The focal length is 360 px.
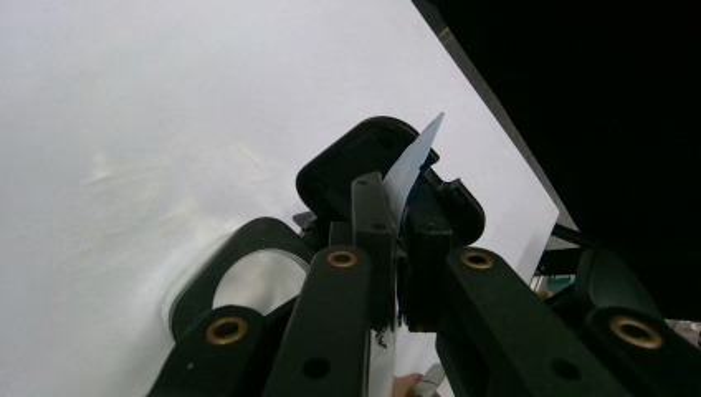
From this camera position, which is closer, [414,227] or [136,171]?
[414,227]

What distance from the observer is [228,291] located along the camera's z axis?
242 millimetres

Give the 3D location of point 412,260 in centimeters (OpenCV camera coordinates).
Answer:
(1.5, 1.5, 8.5)

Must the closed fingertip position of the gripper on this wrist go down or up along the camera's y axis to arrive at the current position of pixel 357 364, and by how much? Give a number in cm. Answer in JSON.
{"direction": "down", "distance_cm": 2.1}

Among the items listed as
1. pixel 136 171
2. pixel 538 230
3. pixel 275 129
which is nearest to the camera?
pixel 136 171

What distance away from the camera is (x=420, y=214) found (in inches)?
3.60

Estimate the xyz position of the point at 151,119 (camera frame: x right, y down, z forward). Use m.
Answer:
(-0.133, -0.052, 0.237)

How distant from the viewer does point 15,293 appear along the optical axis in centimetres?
18.6

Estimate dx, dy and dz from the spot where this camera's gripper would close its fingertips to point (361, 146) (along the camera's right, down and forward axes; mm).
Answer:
(-6, -23, 32)

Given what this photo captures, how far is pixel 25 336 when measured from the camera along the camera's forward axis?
7.26 inches

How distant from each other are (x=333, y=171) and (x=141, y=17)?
197mm

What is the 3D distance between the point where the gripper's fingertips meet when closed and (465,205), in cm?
4.7

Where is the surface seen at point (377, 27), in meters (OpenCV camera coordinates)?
(0.028, -0.176, 0.368)

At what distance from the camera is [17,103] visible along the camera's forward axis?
202 mm

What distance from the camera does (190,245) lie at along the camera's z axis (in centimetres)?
23.5

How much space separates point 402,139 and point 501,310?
79 mm

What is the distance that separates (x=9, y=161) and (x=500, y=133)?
45.3cm

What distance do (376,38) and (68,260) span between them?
31.6cm

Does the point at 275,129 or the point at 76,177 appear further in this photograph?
the point at 275,129

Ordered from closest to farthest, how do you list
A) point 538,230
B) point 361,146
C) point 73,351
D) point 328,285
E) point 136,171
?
point 328,285
point 361,146
point 73,351
point 136,171
point 538,230

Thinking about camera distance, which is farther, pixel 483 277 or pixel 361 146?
pixel 361 146

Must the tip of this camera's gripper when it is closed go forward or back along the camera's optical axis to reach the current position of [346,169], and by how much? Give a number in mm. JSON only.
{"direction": "forward", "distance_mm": 48}

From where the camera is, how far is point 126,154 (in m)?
0.226

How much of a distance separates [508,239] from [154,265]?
0.357 m

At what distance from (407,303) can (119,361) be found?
0.198 metres

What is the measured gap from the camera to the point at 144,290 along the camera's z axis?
21.6cm

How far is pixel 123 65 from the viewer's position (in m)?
0.235
